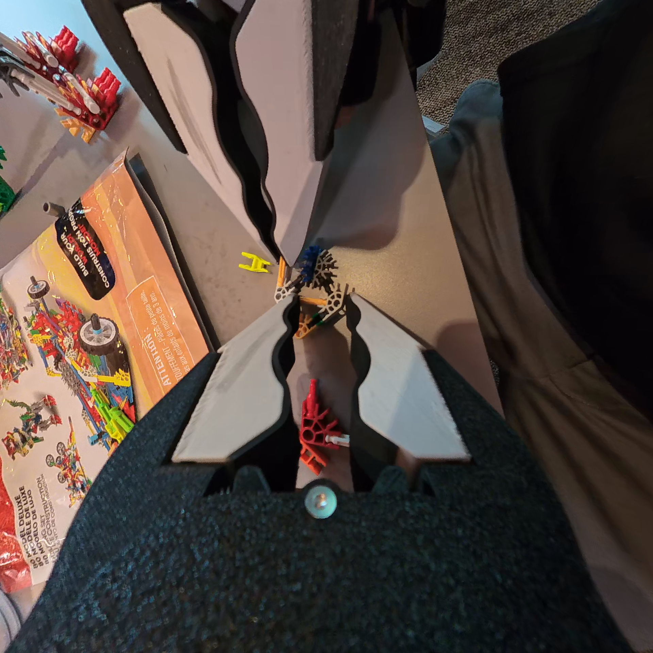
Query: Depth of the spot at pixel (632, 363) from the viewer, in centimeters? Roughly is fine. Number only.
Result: 16
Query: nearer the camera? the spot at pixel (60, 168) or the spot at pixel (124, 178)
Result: spot at pixel (124, 178)
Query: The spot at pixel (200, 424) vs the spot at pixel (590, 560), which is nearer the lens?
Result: spot at pixel (200, 424)
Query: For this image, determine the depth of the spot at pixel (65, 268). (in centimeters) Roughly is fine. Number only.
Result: 20
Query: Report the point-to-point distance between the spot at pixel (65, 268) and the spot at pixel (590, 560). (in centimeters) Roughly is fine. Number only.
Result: 46
